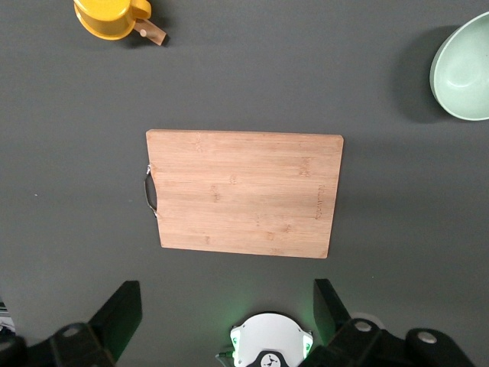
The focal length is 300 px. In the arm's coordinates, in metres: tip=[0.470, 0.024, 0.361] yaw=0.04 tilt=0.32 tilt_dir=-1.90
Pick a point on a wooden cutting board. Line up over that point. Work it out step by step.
Wooden cutting board: pixel (243, 193)
Spot straight below the gripper: (264, 144)
Gap right in the image ~ -0.039 m
Gap up in the image ~ -0.090 m
Image right, in the arm's axes = (cos(yaw), sin(yaw)) = (cos(0.04), sin(0.04)) = (0.999, 0.040)
Image up, in the arm's axes = (-sin(yaw), cos(yaw)) = (-0.040, 0.999)
Move = gap right * image right + gap up * image up = -0.039 * (0.999, 0.040) + (-0.090) * (-0.040, 0.999) = (-0.035, -0.091) m
Goal = tip + move = (0.470, 0.024) + (-0.035, -0.091) = (0.435, -0.067) m
Length of the move = sqrt((-0.035)**2 + (-0.091)**2) = 0.097 m
Lined up to begin with (within 0.02 m)? 0.097 >= 0.02, so no
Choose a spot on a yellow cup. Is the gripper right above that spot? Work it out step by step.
Yellow cup: pixel (109, 19)
Spot straight below the gripper: (264, 144)
Gap right in the image ~ -0.185 m
Gap up in the image ~ 0.179 m
Image right, in the arm's axes = (cos(yaw), sin(yaw)) = (cos(0.04), sin(0.04)) = (0.999, 0.040)
Image up, in the arm's axes = (-sin(yaw), cos(yaw)) = (-0.040, 0.999)
Move = gap right * image right + gap up * image up = -0.185 * (0.999, 0.040) + 0.179 * (-0.040, 0.999) = (-0.192, 0.171) m
Goal = tip + move = (0.470, 0.024) + (-0.192, 0.171) = (0.278, 0.195) m
Length of the move = sqrt((-0.192)**2 + 0.171**2) = 0.257 m
Lined up (within 0.02 m)? 0.257 >= 0.02, so no
